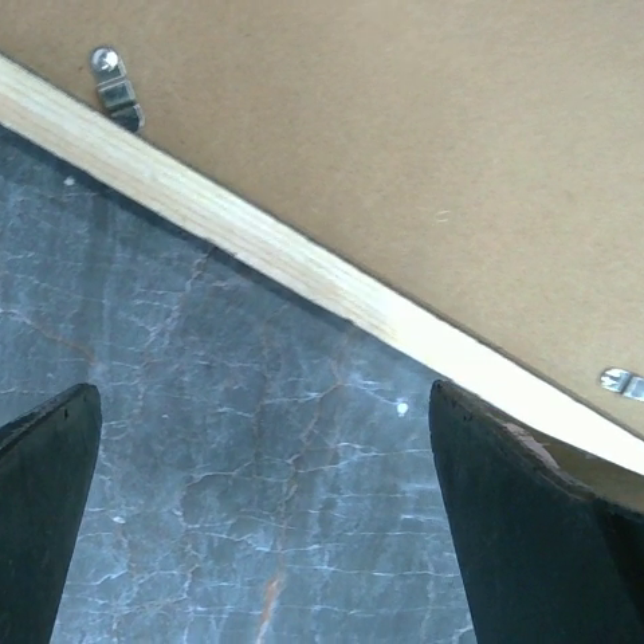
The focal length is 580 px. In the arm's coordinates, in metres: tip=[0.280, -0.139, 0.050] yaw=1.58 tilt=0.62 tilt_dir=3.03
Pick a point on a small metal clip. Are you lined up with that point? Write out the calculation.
Small metal clip: at (108, 67)
Going straight down, the gripper lands at: (251, 346)
Offset right in the picture ≈ -0.038 m
Offset up in the picture ≈ 0.082 m
Picture right, in the arm's axes = (cos(yaw), sin(yaw)) = (cos(1.58), sin(1.58)) = (-0.009, 1.000)
Picture up, in the arm's axes = (-sin(yaw), cos(yaw)) = (-1.000, -0.009)
Move = offset right × picture right + offset up × picture up = -0.038 × (-0.009, 1.000) + 0.082 × (-1.000, -0.009) = (-0.082, -0.039) m
Goal = tip + move = (0.280, -0.139) + (-0.082, -0.039) = (0.198, -0.178) m
Length of the move = √((-0.082)² + (-0.039)²) = 0.091 m
Lined up (within 0.02 m)? 0.091 ≥ 0.02, so no
